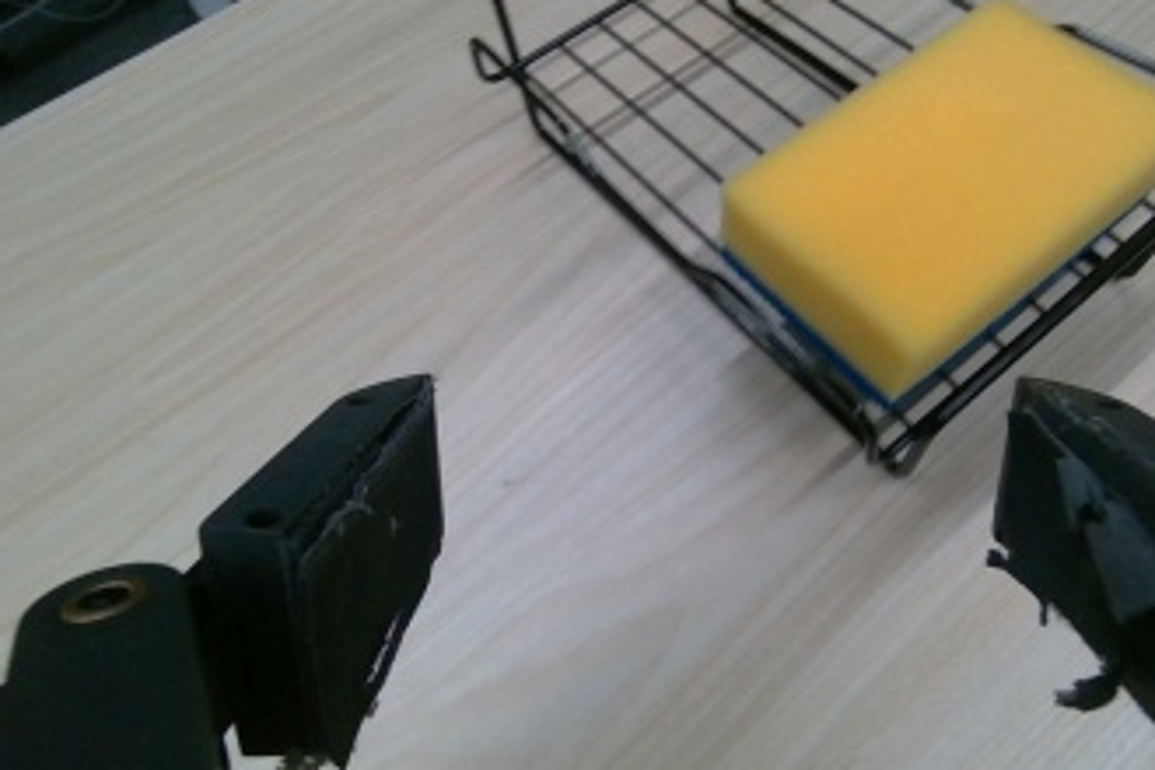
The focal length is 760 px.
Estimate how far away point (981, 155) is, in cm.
20.2
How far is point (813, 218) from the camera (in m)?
0.198
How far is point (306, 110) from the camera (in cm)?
33.1
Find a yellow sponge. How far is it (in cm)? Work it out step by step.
Position in the image: (939, 190)
Edges: (791, 307), (1100, 55)
Size in the image = √((1100 - 791)² + (307 - 55)²) = 399 px
True size ≈ 11.4 cm
Depth = focal length · true size / size in the image = 760 · 11.4 / 399 = 21.7 cm
